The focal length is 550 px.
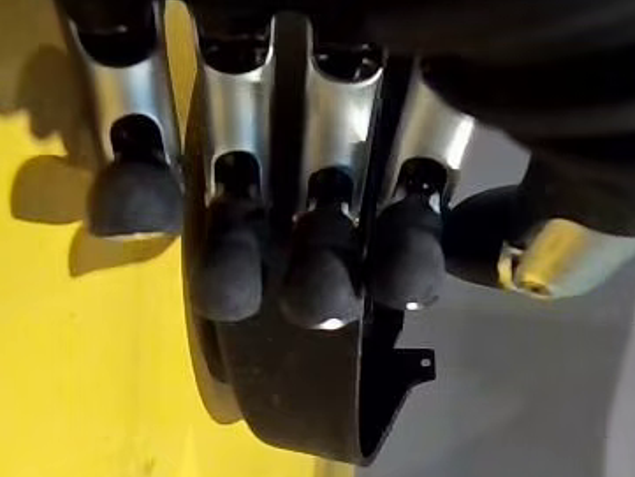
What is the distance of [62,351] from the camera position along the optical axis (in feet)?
0.340

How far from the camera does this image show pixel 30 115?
0.097 m

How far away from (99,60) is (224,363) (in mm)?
86

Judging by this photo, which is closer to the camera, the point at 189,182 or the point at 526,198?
the point at 526,198

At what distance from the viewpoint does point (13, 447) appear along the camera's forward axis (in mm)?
92

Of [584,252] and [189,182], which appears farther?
[189,182]

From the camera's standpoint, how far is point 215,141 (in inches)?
4.20

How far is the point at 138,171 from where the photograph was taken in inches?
3.73

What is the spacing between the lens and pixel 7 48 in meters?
0.093

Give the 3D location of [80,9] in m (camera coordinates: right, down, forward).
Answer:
(-0.032, -0.030, 0.076)

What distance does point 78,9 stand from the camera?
7.6cm

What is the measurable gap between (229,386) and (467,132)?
0.099 meters

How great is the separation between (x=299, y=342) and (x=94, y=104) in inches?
2.71

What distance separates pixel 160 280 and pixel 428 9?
9.5cm

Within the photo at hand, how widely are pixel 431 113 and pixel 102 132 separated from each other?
0.189 feet

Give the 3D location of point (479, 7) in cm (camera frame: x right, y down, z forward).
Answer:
(1.4, -2.0, 5.5)

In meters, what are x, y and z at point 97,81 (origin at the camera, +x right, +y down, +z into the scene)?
(-0.036, -0.025, 0.093)

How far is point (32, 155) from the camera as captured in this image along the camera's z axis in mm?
98

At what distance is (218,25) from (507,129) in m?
0.050

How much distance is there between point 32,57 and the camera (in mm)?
97
